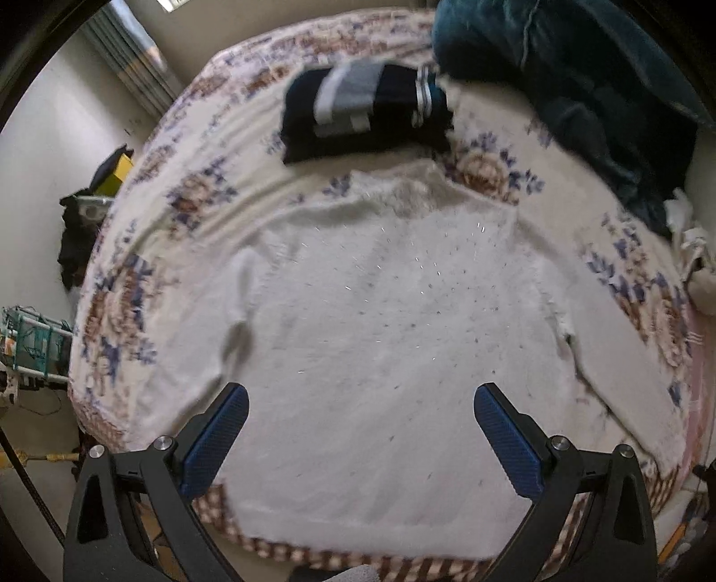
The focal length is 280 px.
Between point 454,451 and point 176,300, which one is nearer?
point 454,451

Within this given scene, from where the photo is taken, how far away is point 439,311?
28.5cm

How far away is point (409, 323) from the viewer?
28.6 centimetres

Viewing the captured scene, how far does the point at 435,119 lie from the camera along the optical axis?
33.8 centimetres

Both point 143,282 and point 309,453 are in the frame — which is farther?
point 143,282

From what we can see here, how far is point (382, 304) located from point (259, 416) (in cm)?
18.8

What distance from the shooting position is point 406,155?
0.364m

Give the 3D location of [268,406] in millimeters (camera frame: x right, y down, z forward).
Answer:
(-106, 115, 276)

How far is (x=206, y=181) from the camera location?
0.413 metres

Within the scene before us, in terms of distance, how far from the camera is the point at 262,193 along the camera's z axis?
1.236 ft

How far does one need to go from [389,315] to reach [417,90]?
1.121ft

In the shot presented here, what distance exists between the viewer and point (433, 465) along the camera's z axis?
0.765ft

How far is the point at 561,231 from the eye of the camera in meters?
0.299

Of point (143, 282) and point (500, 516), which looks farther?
point (143, 282)

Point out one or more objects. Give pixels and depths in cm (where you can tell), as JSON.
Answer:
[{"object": "cream bedspread", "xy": [210, 210], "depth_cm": 38.6}, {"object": "floral-covered bed", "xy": [188, 201], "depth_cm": 40.4}, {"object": "quilt", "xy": [581, 80]}, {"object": "white knitted sweater", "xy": [381, 340], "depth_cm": 28.5}, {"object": "folded garment", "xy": [362, 112], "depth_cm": 32.0}]

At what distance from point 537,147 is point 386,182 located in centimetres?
28.8

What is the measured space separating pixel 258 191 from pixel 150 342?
292 mm

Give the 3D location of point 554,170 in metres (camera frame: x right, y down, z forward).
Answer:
(0.311, -0.217, 0.326)
